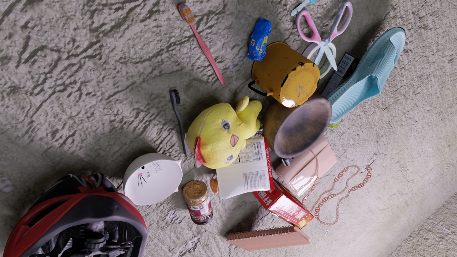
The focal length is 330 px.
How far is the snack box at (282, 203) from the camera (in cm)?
89.5
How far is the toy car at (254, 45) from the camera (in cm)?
58.7
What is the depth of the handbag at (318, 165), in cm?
84.6
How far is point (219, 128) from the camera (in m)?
0.605
